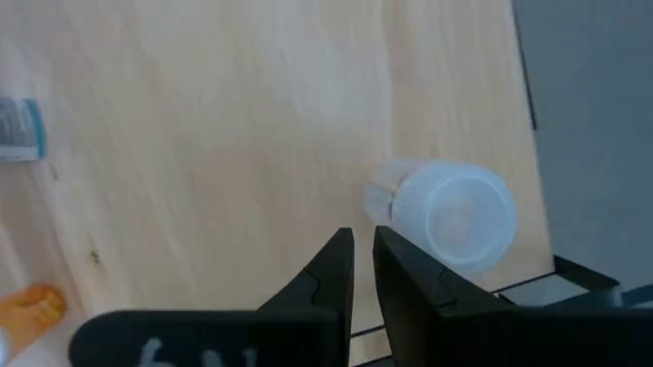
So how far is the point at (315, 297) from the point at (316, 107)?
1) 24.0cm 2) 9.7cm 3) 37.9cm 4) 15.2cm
2)
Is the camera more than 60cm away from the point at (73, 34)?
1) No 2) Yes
1)
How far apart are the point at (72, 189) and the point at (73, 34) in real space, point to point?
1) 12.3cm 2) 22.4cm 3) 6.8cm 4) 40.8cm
1)
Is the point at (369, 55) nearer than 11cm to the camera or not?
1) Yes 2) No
2)
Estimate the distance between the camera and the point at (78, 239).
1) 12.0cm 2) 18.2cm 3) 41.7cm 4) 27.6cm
4)
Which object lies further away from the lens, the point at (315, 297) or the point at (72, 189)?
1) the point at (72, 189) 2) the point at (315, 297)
1)
